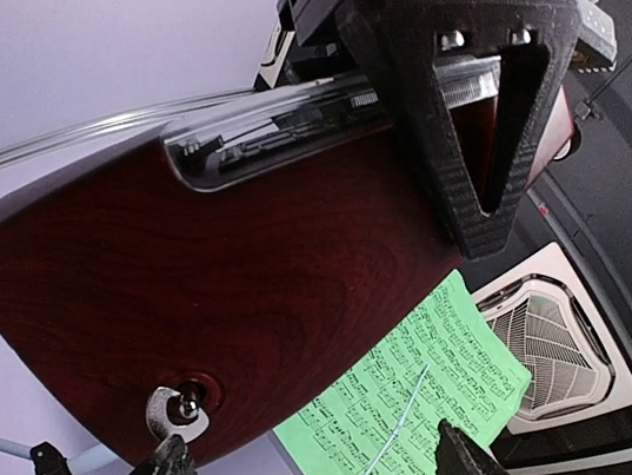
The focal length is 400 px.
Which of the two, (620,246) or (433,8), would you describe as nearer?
(433,8)

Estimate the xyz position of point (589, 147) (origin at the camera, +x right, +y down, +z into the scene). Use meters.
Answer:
(1.314, -0.436, 1.596)

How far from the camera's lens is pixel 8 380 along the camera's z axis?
508 mm

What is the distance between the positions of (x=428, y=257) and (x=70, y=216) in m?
0.096

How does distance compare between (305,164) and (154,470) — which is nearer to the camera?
(154,470)

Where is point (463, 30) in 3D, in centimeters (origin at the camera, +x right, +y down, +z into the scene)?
(3.3, -4.6, 7.7)

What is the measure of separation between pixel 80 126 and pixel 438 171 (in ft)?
2.985

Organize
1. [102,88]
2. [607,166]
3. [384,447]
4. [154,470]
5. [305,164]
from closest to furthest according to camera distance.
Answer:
[154,470] < [305,164] < [384,447] < [102,88] < [607,166]

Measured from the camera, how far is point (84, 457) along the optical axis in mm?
266

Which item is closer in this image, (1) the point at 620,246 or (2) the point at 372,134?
(2) the point at 372,134

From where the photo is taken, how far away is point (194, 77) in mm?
870

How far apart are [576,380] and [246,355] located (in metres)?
2.212

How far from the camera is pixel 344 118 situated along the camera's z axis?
0.103m

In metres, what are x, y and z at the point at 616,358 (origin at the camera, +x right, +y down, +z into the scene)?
(1.459, 0.576, 1.509)

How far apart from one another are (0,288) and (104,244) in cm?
3.1

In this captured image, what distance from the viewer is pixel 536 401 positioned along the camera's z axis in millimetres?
1910

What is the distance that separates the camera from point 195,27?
744 millimetres

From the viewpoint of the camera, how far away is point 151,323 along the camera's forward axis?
0.092 metres

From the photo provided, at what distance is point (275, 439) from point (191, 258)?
0.257 metres

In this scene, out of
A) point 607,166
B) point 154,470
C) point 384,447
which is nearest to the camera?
point 154,470

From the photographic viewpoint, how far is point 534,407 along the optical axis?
1922 mm

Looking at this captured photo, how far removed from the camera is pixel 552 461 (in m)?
1.821

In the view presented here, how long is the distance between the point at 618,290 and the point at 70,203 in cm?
223.4
